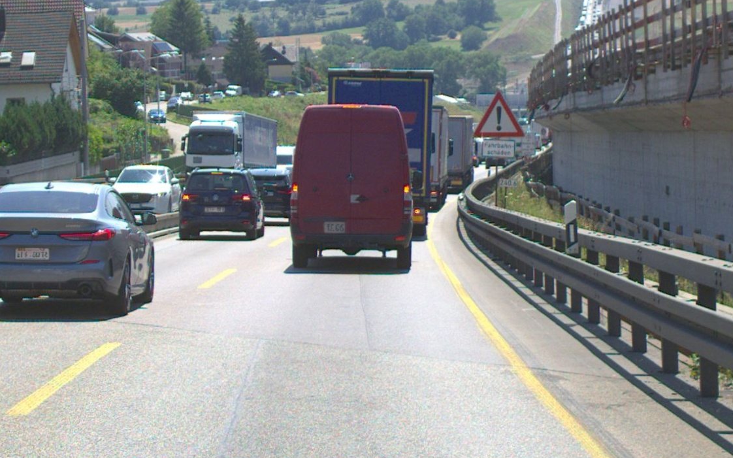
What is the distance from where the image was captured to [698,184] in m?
51.0

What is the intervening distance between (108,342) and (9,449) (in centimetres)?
756

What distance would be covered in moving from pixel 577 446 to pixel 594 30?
52873mm

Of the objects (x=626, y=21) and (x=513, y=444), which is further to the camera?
(x=626, y=21)

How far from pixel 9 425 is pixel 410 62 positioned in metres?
41.3

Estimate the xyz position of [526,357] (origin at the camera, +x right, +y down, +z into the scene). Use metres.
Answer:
(1.35, 1.08, 19.00)

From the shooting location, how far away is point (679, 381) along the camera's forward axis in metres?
17.2

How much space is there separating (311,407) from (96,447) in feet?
8.31

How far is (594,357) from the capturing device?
1927 cm

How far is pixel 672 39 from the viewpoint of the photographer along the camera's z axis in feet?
151

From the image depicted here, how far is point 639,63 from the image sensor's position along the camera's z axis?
52.4m

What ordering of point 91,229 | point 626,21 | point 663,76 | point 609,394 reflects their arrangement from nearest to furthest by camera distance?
1. point 609,394
2. point 91,229
3. point 663,76
4. point 626,21

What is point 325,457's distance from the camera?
477 inches

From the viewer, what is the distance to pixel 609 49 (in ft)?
196

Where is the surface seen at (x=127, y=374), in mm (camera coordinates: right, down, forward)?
(-1811, 1091, 16943)

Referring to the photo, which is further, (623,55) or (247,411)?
(623,55)

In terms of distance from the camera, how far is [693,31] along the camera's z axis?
4224 centimetres

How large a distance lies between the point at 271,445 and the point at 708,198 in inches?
1480

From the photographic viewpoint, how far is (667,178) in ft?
188

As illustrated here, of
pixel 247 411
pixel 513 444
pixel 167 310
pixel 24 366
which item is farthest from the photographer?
pixel 167 310

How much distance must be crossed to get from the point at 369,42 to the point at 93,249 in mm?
31974

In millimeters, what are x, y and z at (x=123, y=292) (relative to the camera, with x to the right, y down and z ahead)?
(-2493, 647, 22852)

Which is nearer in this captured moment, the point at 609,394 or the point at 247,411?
the point at 247,411
